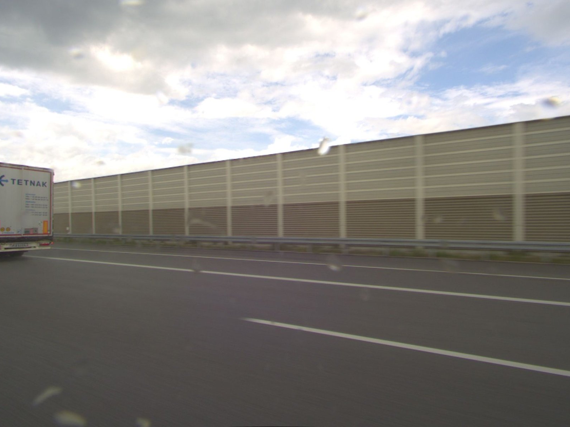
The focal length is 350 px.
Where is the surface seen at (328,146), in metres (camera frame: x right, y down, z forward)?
(2.44, -3.64, 19.93)

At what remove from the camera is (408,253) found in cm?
1643

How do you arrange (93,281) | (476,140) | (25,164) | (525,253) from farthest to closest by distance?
1. (476,140)
2. (525,253)
3. (25,164)
4. (93,281)

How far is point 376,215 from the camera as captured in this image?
1857 cm

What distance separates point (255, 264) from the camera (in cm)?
1284

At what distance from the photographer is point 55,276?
32.2 feet

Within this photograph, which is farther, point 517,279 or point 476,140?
point 476,140

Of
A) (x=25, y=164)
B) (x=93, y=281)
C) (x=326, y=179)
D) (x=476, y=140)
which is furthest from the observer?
(x=326, y=179)

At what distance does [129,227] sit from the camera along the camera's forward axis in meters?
28.9

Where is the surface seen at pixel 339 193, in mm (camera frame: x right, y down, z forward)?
(3046, -1078, 19804)

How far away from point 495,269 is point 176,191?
21.3 metres

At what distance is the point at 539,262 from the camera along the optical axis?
1387cm

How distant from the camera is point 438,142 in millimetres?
17297

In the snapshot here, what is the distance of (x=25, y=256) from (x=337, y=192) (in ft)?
51.8

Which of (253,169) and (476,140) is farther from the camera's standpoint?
(253,169)

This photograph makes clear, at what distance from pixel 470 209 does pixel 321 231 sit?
7504mm

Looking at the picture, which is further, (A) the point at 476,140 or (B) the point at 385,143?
(B) the point at 385,143

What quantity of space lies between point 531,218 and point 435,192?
3.93 metres

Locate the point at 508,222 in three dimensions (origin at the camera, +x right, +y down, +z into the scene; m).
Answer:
(9.78, 0.38, 15.75)

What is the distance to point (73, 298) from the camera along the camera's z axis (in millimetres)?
6901

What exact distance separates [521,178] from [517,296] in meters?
10.3

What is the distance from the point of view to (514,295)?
7.45 m

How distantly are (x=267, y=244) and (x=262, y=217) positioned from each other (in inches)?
63.9
